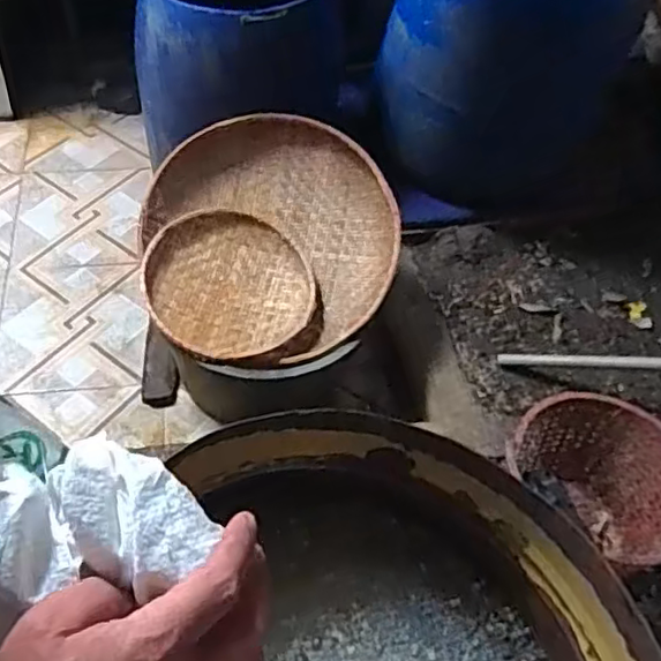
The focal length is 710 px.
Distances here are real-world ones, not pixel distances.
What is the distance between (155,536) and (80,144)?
2039 mm

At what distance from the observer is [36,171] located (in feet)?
6.75

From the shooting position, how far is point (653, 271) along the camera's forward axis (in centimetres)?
180.9

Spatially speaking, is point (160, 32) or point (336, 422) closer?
point (336, 422)

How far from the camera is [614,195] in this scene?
1821mm

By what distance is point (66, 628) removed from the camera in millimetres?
315

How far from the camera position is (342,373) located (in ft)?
5.62

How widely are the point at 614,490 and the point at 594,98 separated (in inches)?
34.63

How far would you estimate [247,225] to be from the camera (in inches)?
62.08

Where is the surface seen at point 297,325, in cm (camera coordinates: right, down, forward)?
(-7.3, -1.4, 146.9)

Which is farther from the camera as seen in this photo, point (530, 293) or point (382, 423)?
point (530, 293)

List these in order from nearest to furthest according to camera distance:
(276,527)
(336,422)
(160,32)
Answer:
(336,422) → (276,527) → (160,32)

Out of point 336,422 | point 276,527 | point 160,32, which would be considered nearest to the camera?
point 336,422

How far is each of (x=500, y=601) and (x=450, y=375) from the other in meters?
0.70

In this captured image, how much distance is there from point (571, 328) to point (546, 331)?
62mm

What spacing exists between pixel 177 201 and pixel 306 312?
37.8 centimetres

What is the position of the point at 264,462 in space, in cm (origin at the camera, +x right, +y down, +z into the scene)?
(-8.2, 15.4, 86.7)

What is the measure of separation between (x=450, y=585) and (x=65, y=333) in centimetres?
117.5

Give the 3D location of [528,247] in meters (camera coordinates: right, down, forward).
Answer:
(0.493, -0.217, 1.844)

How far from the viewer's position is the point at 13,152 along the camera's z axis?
2108 mm

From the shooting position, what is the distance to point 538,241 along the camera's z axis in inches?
73.82

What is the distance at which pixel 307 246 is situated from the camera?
158.0 cm

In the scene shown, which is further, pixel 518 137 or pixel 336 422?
pixel 518 137
